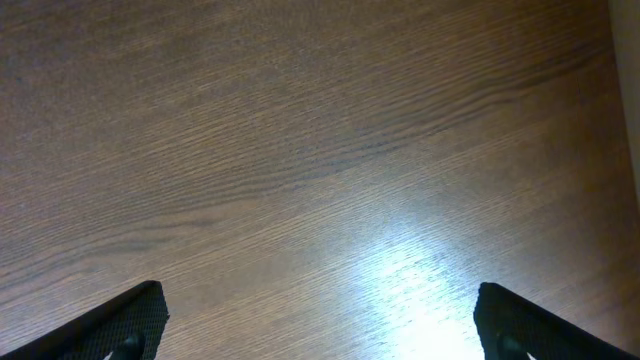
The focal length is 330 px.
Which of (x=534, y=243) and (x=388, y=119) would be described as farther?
(x=534, y=243)

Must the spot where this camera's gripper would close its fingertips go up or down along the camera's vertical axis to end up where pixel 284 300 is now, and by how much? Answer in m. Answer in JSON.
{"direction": "down", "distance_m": 0.067}

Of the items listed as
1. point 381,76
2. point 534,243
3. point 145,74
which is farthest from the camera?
point 534,243

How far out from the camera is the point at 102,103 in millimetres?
225

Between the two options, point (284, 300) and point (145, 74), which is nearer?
point (145, 74)

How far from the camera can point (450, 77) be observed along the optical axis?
0.26m

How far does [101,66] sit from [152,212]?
108 mm

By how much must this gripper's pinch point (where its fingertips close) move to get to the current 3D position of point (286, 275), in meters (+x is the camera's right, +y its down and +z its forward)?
(-0.025, 0.045, 0.172)

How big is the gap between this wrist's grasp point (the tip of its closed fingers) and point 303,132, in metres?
0.17

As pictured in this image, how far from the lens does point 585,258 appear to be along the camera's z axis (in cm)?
31.3

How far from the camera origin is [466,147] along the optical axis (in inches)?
10.74

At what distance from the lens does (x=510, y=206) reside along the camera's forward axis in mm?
289

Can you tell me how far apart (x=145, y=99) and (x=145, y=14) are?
0.06 meters

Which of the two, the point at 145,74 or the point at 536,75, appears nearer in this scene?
the point at 145,74

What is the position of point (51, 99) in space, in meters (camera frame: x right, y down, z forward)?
(-0.181, -0.054, 0.219)

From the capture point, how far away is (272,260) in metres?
0.26

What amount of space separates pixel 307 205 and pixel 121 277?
15.3cm

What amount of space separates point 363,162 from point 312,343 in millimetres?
163

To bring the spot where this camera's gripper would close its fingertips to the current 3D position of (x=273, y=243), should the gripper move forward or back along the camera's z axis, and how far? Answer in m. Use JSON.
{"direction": "forward", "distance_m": 0.166}

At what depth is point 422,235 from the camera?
28.0 centimetres

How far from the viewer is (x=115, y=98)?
22.6cm

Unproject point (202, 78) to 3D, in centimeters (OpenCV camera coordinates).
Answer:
(-8.2, -7.2, 23.2)

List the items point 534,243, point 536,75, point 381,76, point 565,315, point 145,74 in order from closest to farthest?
point 145,74
point 381,76
point 536,75
point 534,243
point 565,315

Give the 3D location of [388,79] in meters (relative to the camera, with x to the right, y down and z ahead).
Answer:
(0.056, -0.078, 0.253)

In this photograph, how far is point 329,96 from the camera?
0.25 meters

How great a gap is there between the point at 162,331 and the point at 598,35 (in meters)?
0.38

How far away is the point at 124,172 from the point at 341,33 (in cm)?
19.0
